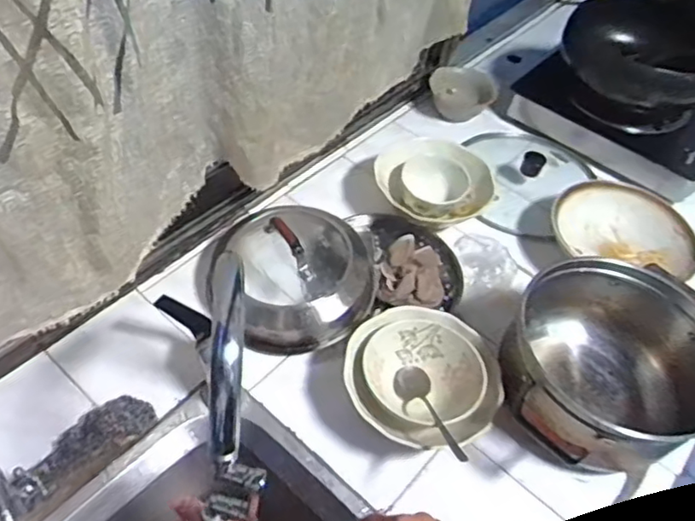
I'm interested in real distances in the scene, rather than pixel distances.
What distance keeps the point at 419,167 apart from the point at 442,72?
265 mm

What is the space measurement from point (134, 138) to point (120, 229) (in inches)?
4.81

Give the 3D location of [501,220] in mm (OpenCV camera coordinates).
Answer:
(251, -66, 1046)

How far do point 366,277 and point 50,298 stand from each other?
0.422 metres

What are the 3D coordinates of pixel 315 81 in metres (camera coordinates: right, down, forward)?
(-0.047, -0.262, 0.910)

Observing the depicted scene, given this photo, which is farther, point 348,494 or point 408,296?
point 408,296

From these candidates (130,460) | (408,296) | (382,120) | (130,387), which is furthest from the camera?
(382,120)

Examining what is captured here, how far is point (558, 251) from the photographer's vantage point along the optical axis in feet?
3.289

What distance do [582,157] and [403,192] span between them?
387 mm

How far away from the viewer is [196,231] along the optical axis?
36.48 inches

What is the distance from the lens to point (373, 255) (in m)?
0.979

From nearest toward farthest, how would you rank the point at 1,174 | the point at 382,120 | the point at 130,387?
the point at 1,174
the point at 130,387
the point at 382,120

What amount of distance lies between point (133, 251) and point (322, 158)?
0.391 metres

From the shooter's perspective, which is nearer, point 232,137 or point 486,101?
point 232,137

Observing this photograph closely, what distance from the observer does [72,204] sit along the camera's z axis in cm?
66.3

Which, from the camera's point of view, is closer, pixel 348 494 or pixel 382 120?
pixel 348 494

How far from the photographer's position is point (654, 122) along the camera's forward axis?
44.96 inches

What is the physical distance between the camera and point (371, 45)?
3.271ft

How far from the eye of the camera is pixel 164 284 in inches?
34.99

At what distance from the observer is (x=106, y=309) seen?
84.0 centimetres

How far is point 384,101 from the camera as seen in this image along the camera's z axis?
3.762 feet

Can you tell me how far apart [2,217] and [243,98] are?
0.321 meters

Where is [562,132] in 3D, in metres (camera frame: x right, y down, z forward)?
(0.385, -0.232, 1.162)
